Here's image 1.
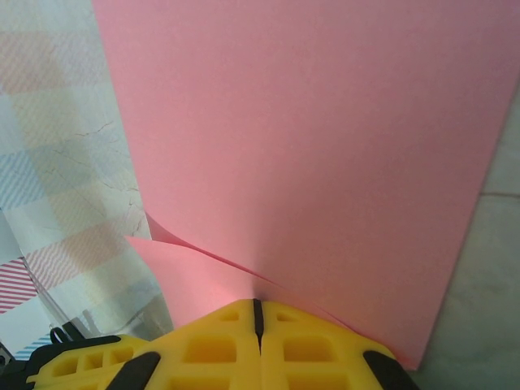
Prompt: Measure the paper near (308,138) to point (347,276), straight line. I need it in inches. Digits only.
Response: 1.2

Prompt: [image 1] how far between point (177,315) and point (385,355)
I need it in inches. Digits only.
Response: 4.2

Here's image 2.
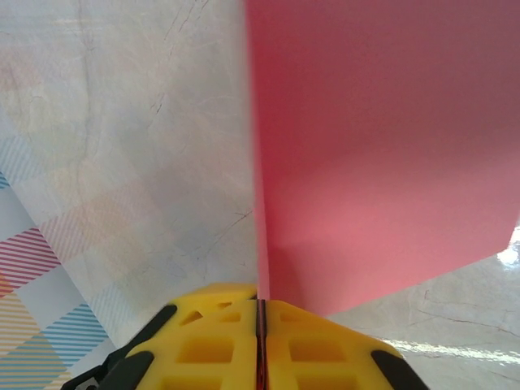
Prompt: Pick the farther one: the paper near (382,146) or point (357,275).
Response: point (357,275)

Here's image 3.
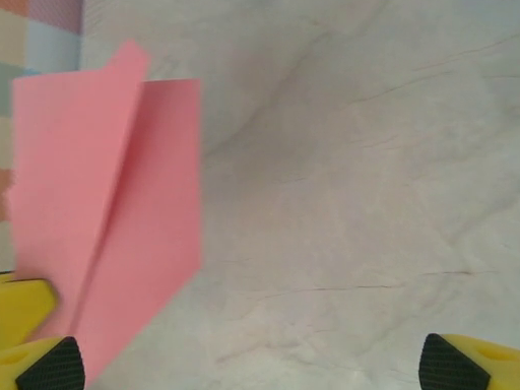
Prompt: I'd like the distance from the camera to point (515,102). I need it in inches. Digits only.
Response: 7.9

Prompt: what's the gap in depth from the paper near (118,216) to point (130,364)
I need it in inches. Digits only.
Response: 11.0

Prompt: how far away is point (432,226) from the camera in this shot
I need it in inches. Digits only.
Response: 8.9

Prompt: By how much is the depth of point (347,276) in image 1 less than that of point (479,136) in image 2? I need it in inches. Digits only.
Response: 1.0

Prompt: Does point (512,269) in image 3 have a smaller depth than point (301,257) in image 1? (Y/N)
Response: N

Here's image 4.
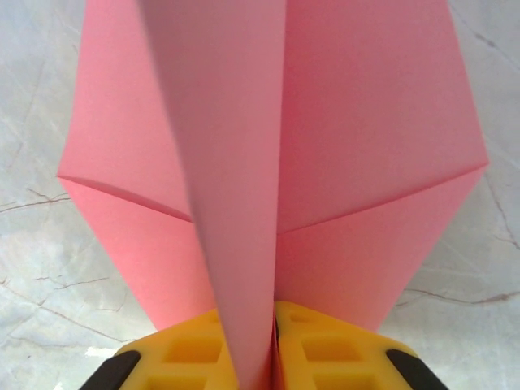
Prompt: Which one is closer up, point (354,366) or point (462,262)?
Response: point (354,366)

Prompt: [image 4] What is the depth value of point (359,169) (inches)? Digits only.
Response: 3.0

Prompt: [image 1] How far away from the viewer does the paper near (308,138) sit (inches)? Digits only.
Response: 2.4

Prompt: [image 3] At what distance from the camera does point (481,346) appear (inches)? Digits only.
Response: 3.2

